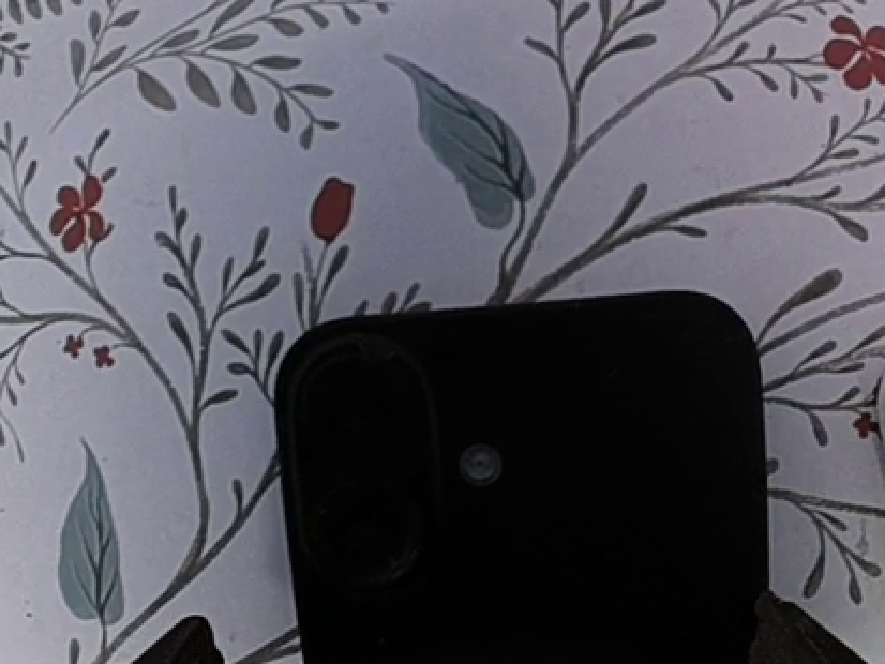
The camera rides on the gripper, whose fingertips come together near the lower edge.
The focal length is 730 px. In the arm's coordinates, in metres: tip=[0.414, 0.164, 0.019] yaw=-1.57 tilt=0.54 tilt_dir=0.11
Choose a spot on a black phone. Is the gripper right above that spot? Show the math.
Black phone: pixel (526, 485)
Going straight down, the gripper lands at: (490, 643)
Gap right in the image ≈ 0.005 m
Gap up in the image ≈ 0.024 m
Image right, in the arm's axes = (cos(yaw), sin(yaw)) = (cos(-1.57), sin(-1.57)) = (0.001, -1.000)
Image up, in the arm's axes = (-sin(yaw), cos(yaw)) = (1.000, 0.001)
Move = gap right · image right + gap up · image up = 0.005 · (0.001, -1.000) + 0.024 · (1.000, 0.001) = (0.024, -0.005) m
New position = tip + move = (0.414, 0.164) + (0.024, -0.005) = (0.438, 0.159) m
Distance to move = √(0.024² + (-0.005)²) = 0.025 m
Lined up (within 0.02 m)? 0.025 ≥ 0.02, so no
